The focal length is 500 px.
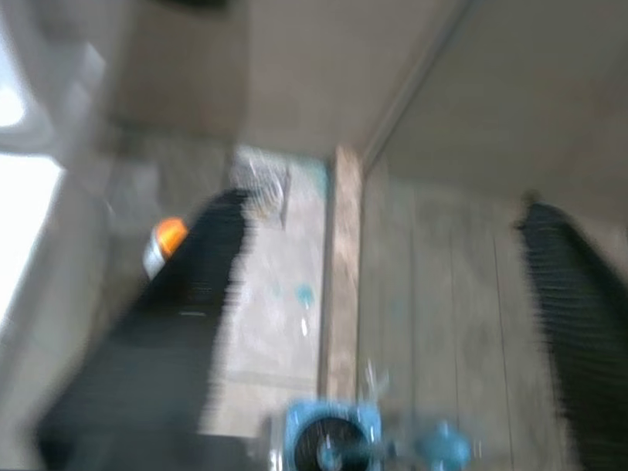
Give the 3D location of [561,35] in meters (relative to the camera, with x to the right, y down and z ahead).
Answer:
(0.269, -0.217, 0.514)

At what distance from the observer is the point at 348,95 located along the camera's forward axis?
67.9cm

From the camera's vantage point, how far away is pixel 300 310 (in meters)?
0.720

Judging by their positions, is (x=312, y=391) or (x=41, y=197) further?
(x=312, y=391)

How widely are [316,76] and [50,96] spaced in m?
0.437

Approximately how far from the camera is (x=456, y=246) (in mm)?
810

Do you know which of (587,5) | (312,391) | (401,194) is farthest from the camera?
(401,194)

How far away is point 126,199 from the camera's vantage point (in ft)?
2.390

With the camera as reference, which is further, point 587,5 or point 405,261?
point 405,261

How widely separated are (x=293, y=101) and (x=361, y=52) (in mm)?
141

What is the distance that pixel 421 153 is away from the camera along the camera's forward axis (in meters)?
0.719

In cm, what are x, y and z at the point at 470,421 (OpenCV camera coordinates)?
(22.3, 26.2, 68.3)

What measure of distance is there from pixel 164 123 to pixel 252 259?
0.830ft

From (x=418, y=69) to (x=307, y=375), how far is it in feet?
1.396

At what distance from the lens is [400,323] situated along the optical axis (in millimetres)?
716

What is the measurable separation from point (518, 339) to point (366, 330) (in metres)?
0.259

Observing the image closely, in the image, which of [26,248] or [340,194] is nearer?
[26,248]

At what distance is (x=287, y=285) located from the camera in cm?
73.2

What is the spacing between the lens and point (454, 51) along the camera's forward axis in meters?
0.543

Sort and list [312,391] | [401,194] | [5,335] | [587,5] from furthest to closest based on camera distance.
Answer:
1. [401,194]
2. [312,391]
3. [587,5]
4. [5,335]

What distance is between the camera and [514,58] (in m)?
0.544

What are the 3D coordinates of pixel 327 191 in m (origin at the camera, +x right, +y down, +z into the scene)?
(0.026, -0.072, 0.806)

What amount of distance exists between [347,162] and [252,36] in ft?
0.864
